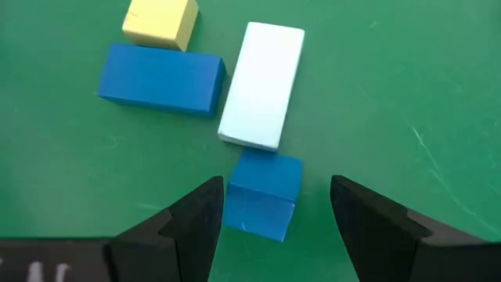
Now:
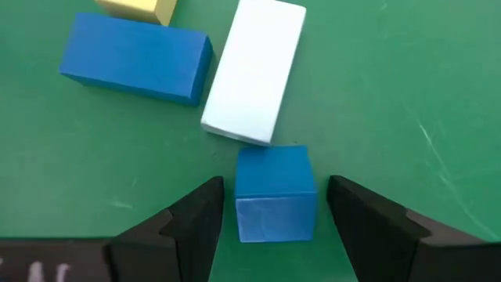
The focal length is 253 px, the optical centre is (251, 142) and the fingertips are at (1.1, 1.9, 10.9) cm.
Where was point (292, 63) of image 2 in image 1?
[294, 78]
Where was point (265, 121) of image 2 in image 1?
[272, 130]
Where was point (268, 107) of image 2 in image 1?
[274, 119]
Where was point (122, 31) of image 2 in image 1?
[149, 58]
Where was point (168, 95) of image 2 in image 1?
[189, 110]
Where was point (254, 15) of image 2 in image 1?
[260, 40]
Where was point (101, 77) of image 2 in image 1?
[131, 98]
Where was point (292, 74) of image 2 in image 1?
[294, 87]
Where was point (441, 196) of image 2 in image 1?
[433, 190]
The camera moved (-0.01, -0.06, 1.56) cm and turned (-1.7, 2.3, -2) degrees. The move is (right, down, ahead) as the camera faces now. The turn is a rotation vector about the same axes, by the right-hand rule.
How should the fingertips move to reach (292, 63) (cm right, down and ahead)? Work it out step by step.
Same point in image 1: (294, 78)
Lens distortion: small
Without the rotation = (294, 78) rotated by (1.7, -2.3, 2) degrees = (286, 72)
Parallax in y = 72 − 63 = 9 px, too small to triangulate
Depth ≈ 11.3 cm
Right of the camera = (x − centre x) × depth / focal length = (292 − 251) × 11.3 / 253 = 1.8 cm
Down from the camera = (y − centre y) × depth / focal length = (63 − 142) × 11.3 / 253 = -3.5 cm
Offset = (right, down, depth) − fingertips = (1.8, -3.5, 11.3) − (1.1, 1.9, 10.9) = (0.7, -5.4, 0.4) cm
If I closed now, would that point be between the fingertips? no
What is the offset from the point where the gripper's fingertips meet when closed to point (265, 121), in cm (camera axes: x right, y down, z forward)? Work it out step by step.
Same point in image 1: (272, 130)
Lens distortion: small
Without the rotation = (272, 130) rotated by (1.7, -2.3, 2) degrees = (262, 123)
Parallax in x = 262 − 265 = -3 px, too small to triangulate
Depth ≈ 9.7 cm
Right of the camera = (x − centre x) × depth / focal length = (265 − 251) × 9.7 / 253 = 0.5 cm
Down from the camera = (y − centre y) × depth / focal length = (121 − 142) × 9.7 / 253 = -0.8 cm
Offset = (right, down, depth) − fingertips = (0.5, -0.8, 9.7) − (1.1, 1.9, 10.9) = (-0.6, -2.7, -1.2) cm
If I closed now, would that point be between the fingertips? no
